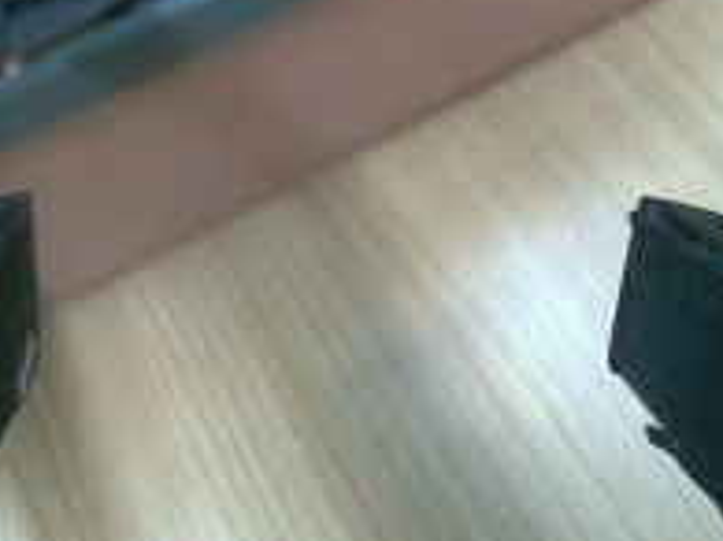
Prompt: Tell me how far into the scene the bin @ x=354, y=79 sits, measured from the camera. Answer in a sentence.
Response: The bin @ x=354, y=79 sits about 20.4 cm away.

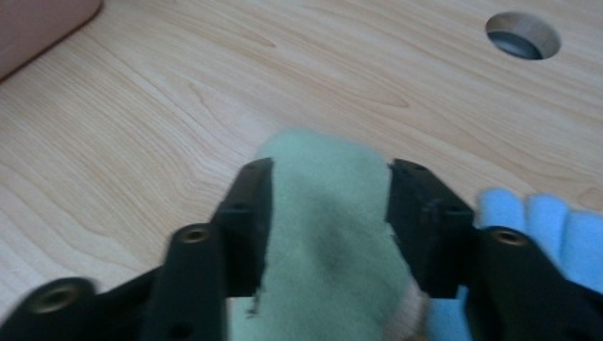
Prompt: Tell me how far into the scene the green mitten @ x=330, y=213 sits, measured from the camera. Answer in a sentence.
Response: The green mitten @ x=330, y=213 sits about 11.8 cm away.

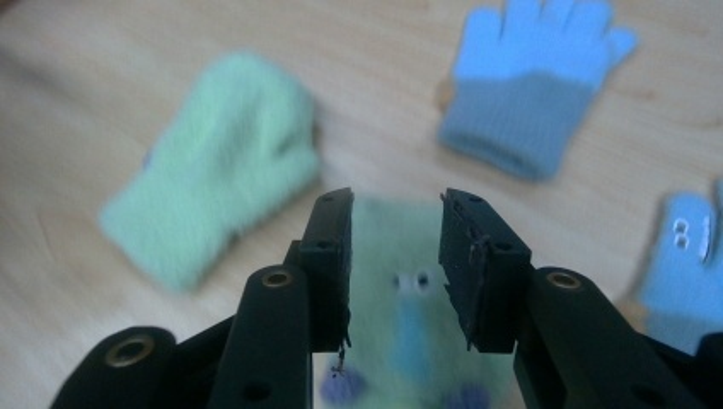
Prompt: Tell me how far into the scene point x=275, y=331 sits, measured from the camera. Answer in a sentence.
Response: Point x=275, y=331 sits about 5.5 cm away.

